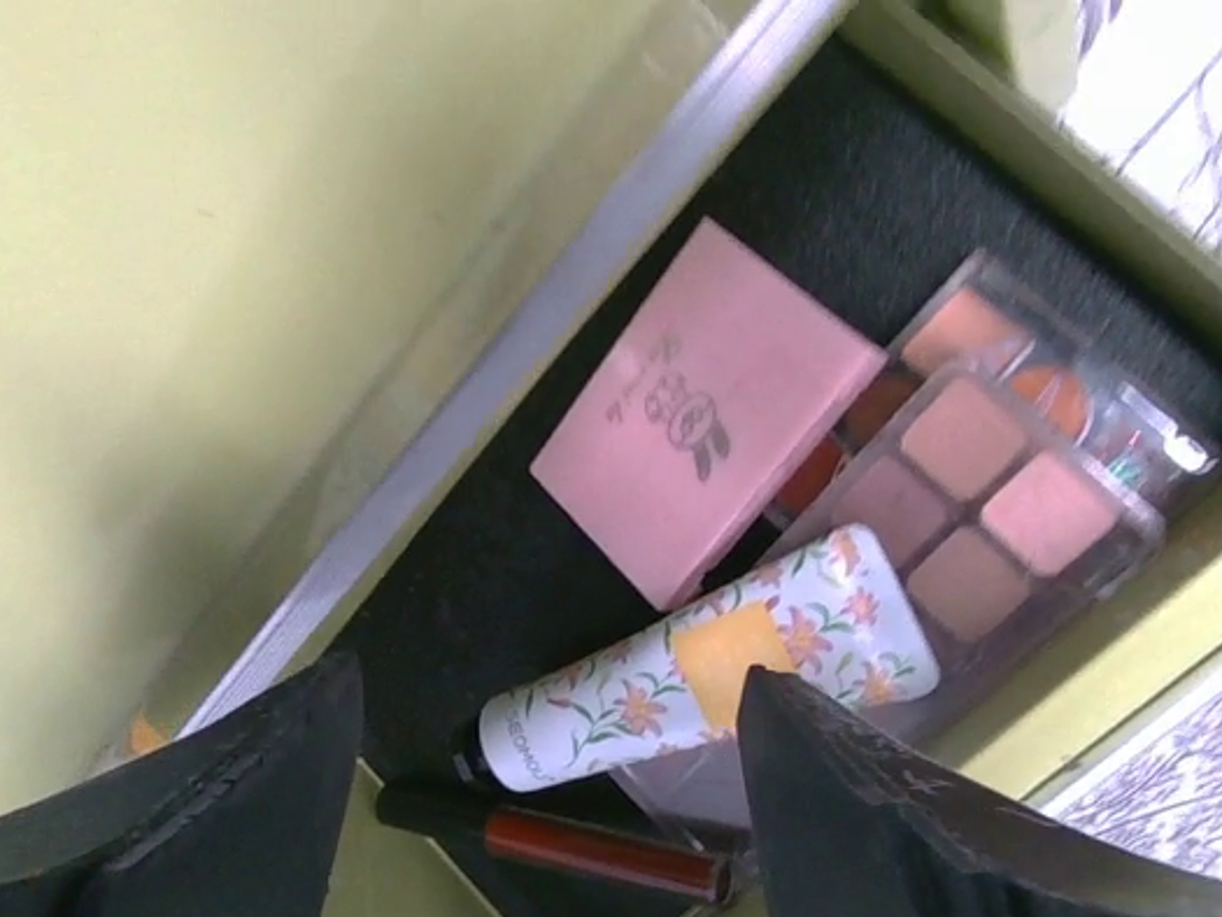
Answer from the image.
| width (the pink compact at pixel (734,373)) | 7.2 cm |
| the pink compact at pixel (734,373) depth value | 21.8 cm |
